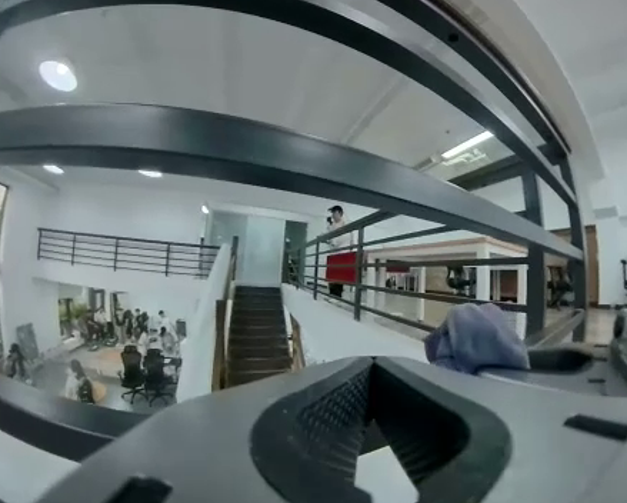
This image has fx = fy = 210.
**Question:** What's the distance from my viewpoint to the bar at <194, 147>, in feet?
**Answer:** ~0.8 feet

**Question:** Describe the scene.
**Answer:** This is a wide-angle indoor view of a bright, two-level space with white walls and dark metal railings. A staircase sits in the middle, a person in a cap stands by the railing on the upper level, and a group of people and some office chairs are on the floor below. A dark device part fills the foreground, with a bluish-grey crumpled item behind it.

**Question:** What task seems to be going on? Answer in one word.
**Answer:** Unclear

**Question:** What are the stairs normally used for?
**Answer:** Walking between floors.

